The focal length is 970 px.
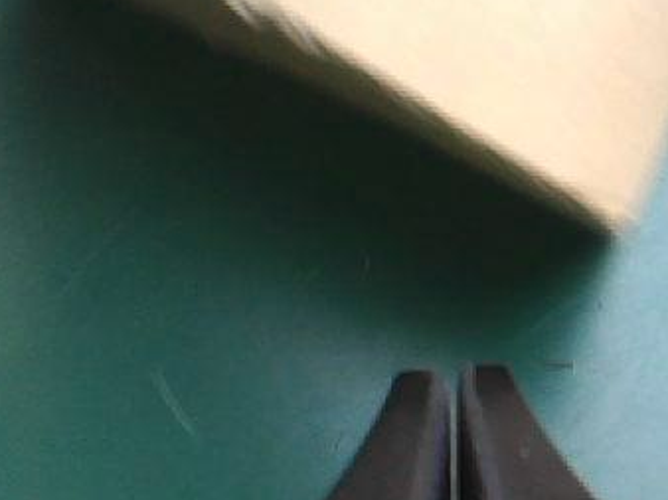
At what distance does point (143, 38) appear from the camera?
0.266 m

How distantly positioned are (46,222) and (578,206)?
0.428ft

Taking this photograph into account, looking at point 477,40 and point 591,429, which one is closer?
point 591,429

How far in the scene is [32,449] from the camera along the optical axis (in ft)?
0.763

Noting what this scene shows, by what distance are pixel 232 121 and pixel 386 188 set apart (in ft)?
0.146

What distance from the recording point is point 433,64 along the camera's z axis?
0.828 feet

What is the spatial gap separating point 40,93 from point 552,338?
147 millimetres

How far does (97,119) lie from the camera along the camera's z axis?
26.0 centimetres

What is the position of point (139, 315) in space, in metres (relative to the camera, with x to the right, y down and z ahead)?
(-0.045, 0.015, 0.240)

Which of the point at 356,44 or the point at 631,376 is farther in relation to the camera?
the point at 356,44

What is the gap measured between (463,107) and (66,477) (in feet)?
0.416

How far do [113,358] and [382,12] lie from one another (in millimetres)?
111

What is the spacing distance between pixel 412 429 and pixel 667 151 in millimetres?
160

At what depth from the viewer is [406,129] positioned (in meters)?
0.247

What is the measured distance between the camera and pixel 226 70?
0.852 ft

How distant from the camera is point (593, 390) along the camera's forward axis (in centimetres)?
21.8

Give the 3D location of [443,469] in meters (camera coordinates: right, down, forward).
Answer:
(0.011, 0.021, 0.097)

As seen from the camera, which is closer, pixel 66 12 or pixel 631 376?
pixel 631 376

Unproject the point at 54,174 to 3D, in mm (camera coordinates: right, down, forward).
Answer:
(-70, -19, 256)

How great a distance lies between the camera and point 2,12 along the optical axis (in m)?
0.275

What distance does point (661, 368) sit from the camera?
21.8 cm
